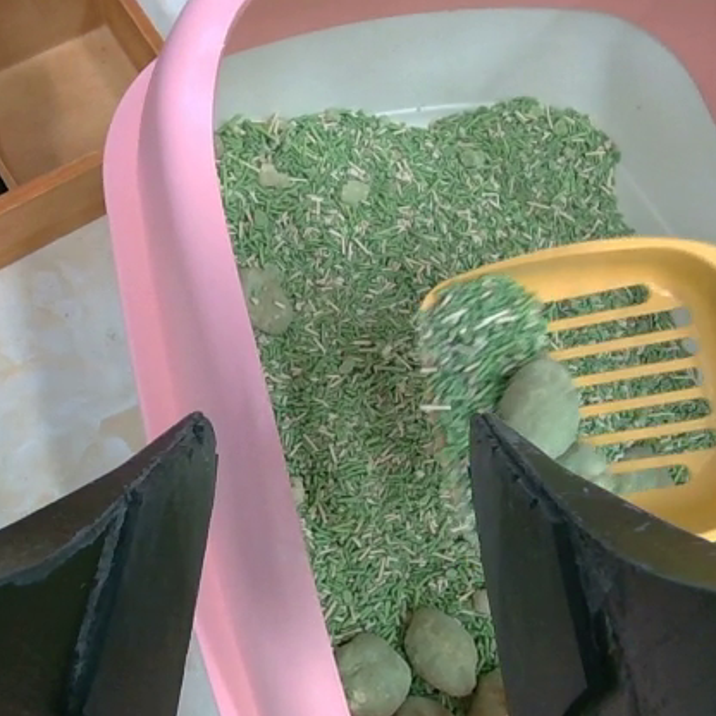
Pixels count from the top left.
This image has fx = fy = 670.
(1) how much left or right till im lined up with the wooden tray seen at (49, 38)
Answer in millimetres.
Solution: 144mm left
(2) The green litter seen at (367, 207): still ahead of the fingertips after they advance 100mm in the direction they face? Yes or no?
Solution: yes
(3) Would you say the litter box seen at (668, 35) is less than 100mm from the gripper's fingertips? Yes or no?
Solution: no
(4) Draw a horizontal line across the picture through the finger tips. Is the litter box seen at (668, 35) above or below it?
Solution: above
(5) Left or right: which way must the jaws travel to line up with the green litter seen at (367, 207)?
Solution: right
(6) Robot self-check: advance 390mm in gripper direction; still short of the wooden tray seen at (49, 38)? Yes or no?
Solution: no
